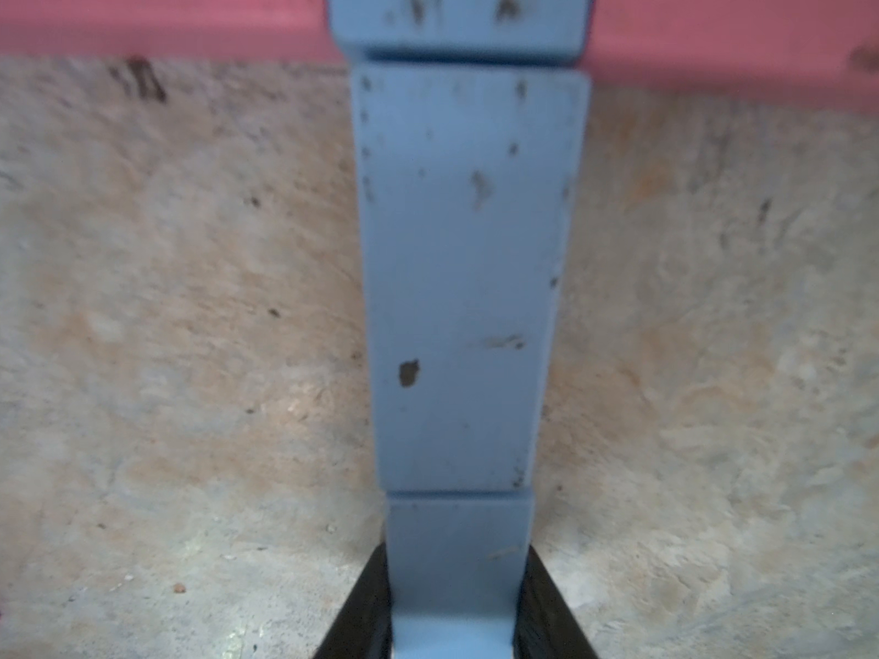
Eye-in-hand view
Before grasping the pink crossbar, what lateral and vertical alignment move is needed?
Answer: 0.050 m right, 0.097 m up
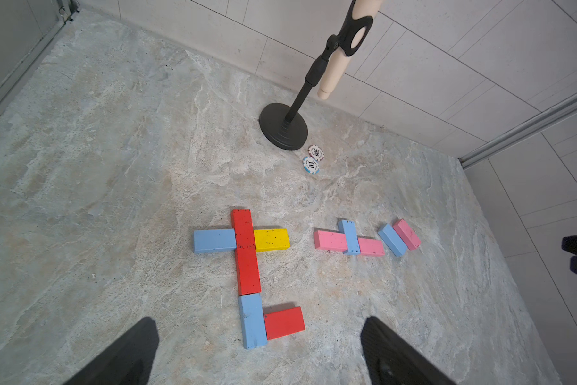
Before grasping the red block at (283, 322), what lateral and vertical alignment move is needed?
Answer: 0.032 m right, 0.186 m down
